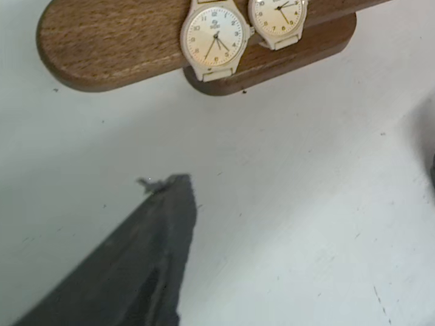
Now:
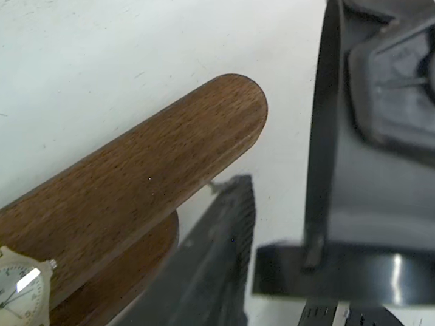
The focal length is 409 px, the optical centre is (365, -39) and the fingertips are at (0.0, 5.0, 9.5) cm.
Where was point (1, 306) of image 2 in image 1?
[278, 8]
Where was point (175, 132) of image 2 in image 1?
out of view
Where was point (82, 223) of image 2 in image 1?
out of view
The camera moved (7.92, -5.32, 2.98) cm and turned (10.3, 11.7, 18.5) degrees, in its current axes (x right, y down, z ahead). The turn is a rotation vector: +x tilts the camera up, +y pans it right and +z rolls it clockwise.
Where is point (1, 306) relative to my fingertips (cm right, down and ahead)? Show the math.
Match in image 1: (278, 8)
Lens distortion: small
With the camera's turn undone = (278, 8) rotated by (-10.3, -11.7, -18.5) degrees = (215, 132)
Disparity in x = 215 - 1 = 214 px
Pixels from centre = 215 - 365 = -150 px
Depth = (focal length * move right - pixels from centre * move ahead) / disparity = (409 * 7.92 - (-150) * 2.98) / 214 = (3239.28 - (-447)) / 214 = 3686.28 / 214 = 17.2 cm
Right of the camera: about -15.3 cm
Down from the camera: about 13.7 cm
Offset = (right, down, depth) - fingertips = (-15.3, 13.7, 17.2) - (0.0, 5.0, 9.5) = (-15.3, 8.7, 7.7) cm
Would the fingertips close on that exact spot? no
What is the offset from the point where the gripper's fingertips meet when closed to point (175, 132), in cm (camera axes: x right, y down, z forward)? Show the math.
Match in image 1: out of view, so can't triangulate
Depth: about 25.1 cm
Right of the camera: about -11.6 cm
Down from the camera: about 9.8 cm
Offset = (right, down, depth) - fingertips = (-11.6, 9.8, 25.1) - (0.0, 5.0, 9.5) = (-11.6, 4.8, 15.6) cm
Would the fingertips close on that exact spot? no
